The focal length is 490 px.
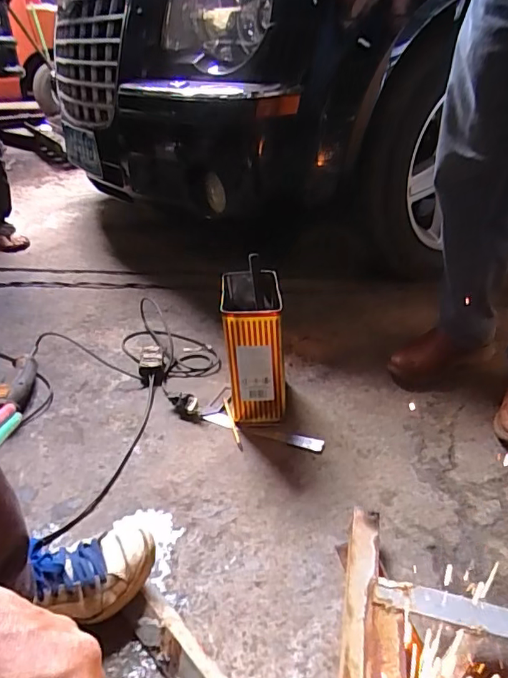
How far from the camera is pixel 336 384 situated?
1.068 m

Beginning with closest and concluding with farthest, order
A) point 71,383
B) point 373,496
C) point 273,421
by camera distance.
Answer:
point 373,496
point 273,421
point 71,383

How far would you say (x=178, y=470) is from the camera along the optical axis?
2.834 ft

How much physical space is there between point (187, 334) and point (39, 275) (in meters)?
0.683

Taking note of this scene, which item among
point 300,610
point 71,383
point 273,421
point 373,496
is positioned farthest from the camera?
point 71,383

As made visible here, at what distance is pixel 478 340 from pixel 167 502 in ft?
2.429

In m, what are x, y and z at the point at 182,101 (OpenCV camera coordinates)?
(-0.187, -0.622, 1.292)

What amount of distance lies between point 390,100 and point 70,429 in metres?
1.052

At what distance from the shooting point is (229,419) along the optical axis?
977 millimetres

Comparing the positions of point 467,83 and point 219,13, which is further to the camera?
point 219,13

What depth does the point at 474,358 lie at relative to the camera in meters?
1.130

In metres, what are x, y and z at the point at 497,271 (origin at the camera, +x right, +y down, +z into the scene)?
(0.504, -0.139, 1.024)

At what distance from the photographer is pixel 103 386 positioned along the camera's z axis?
1091mm

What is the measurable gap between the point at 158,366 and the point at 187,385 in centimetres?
7.8

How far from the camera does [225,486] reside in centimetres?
83.0

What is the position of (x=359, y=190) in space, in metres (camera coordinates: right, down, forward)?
(0.310, -0.439, 1.454)

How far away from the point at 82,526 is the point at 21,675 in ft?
1.881

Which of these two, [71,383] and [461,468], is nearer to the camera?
[461,468]

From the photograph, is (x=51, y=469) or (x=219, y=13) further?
(x=219, y=13)

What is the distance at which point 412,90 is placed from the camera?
1.201 meters

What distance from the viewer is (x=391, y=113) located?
1228mm

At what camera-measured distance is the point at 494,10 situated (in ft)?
2.448

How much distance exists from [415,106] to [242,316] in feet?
2.531
